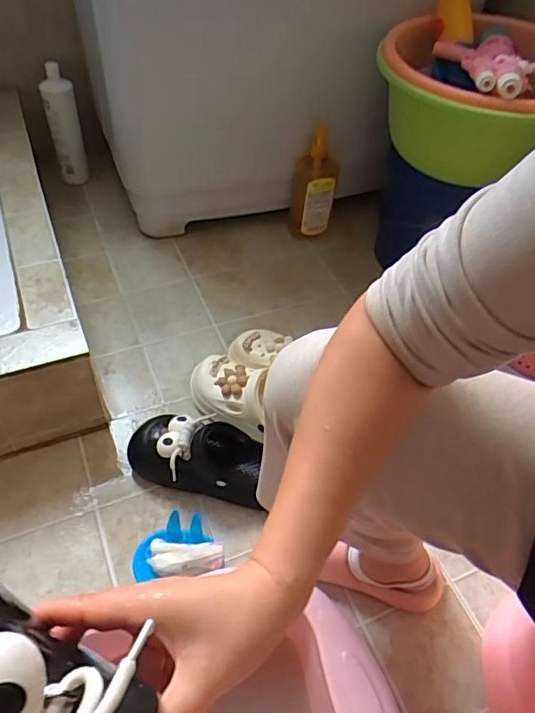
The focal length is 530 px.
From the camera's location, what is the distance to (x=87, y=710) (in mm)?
216

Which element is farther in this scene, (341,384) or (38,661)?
(341,384)

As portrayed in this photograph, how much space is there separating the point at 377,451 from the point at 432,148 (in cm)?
79.0

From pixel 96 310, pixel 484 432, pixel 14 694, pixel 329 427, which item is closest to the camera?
pixel 14 694

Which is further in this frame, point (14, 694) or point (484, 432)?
point (484, 432)

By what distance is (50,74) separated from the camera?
1204mm

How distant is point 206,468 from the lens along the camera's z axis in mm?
798

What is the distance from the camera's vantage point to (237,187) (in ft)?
3.718

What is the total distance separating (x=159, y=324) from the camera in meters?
1.055

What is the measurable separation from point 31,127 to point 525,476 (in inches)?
51.30

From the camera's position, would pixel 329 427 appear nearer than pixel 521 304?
No

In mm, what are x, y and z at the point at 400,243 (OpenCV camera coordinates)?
(272, -230, 1092)

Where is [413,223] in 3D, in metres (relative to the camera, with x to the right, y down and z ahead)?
(0.292, -0.267, 1.071)

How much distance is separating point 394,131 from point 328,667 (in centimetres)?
84.5

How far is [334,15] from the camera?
0.803 meters

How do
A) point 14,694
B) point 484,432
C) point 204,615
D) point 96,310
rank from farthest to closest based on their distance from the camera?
point 96,310 → point 484,432 → point 204,615 → point 14,694

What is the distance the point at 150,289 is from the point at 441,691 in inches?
33.77

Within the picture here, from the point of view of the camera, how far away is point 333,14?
0.803 metres

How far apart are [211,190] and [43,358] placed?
21.01 inches

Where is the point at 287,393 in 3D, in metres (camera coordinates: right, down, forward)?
(0.017, 0.031, 0.449)

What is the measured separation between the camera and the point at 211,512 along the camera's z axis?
81.9 centimetres

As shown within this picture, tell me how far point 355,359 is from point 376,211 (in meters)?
0.940

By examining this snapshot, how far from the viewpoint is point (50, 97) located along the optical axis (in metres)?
1.242
